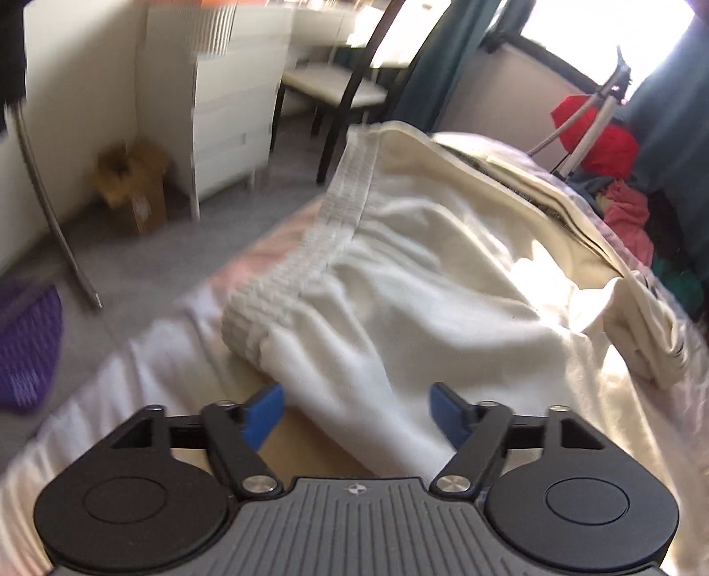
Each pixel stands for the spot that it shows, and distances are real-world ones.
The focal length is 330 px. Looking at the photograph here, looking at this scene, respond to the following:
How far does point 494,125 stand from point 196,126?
1420 millimetres

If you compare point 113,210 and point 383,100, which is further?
point 383,100

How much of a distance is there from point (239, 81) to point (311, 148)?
2.584ft

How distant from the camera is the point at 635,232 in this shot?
99.6 centimetres

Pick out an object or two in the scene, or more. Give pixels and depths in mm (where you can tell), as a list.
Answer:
- cardboard box [132, 191]: 832 mm
- chair [336, 89]: 1116 mm
- ribbed elastic waistband [330, 238]
- purple basket [26, 346]

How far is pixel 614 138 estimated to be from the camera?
87.9 centimetres

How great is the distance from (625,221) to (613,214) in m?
0.074

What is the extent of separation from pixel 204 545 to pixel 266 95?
1185 millimetres

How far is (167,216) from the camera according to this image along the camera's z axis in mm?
1058

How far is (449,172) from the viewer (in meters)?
0.370

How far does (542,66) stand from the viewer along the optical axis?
1.098 metres

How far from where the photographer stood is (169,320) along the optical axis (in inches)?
9.23

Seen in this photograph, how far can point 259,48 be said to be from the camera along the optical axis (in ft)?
2.386

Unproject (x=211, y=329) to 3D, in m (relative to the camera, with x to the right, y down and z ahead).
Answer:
(-0.108, 0.016, 0.230)

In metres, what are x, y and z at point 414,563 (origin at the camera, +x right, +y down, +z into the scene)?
(0.009, 0.040, 0.040)

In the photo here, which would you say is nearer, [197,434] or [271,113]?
[197,434]

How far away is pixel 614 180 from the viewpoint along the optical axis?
41.38 inches

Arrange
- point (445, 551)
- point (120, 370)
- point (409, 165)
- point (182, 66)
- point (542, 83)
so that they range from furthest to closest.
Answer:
1. point (542, 83)
2. point (182, 66)
3. point (409, 165)
4. point (120, 370)
5. point (445, 551)
